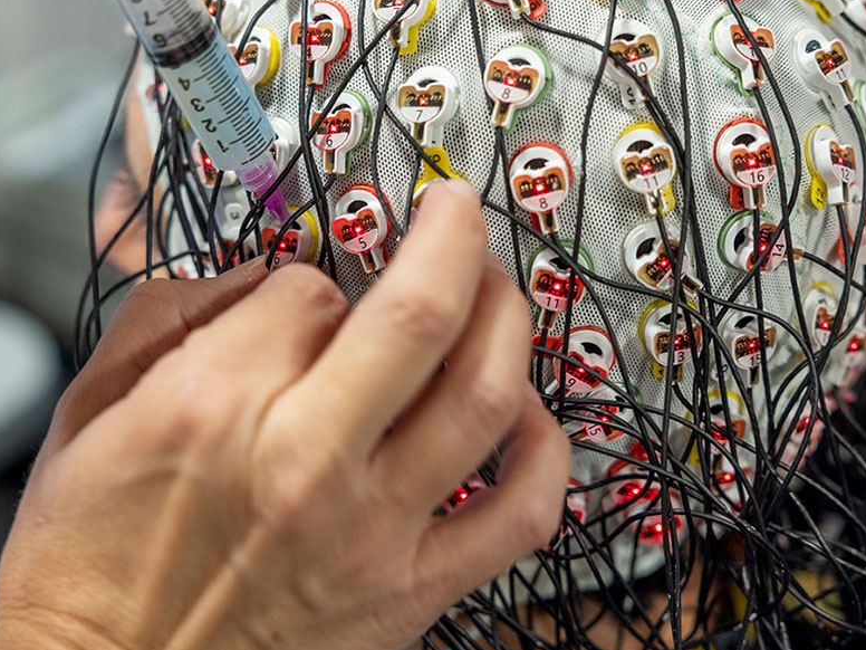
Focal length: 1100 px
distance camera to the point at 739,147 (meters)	0.241
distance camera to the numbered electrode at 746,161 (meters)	0.240
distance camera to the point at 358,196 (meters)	0.244
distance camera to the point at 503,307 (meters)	0.203
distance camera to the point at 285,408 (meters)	0.187
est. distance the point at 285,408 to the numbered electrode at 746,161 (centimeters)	11.7
